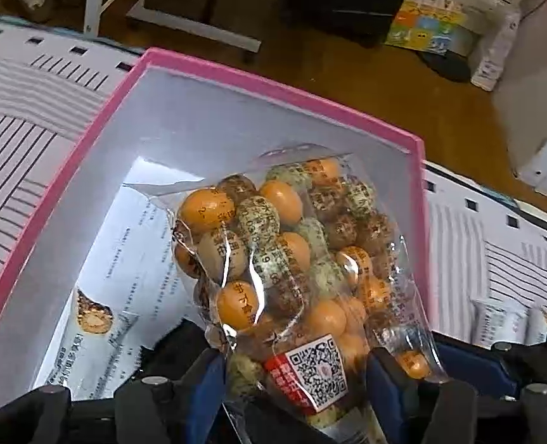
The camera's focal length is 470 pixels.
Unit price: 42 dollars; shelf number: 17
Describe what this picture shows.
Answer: A black gripper is at a clear bag of round orange, brown and greenish pieces, over an open box with a pink rim.
Camera-wise, the spot at pixel 141,275 or the spot at pixel 494,351, which is closer?
Answer: the spot at pixel 494,351
Which lies at the greater depth: the open pink box seen at 33,237 or the spot at pixel 392,82?
Answer: the spot at pixel 392,82
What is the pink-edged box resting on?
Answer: a striped cloth-like surface
What's the distance to the point seen at 91,338 from the camera position?
Answer: around 0.28 m
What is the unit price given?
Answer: The unit price is 42 dollars.
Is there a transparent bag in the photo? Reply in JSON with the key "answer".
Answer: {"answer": "yes"}
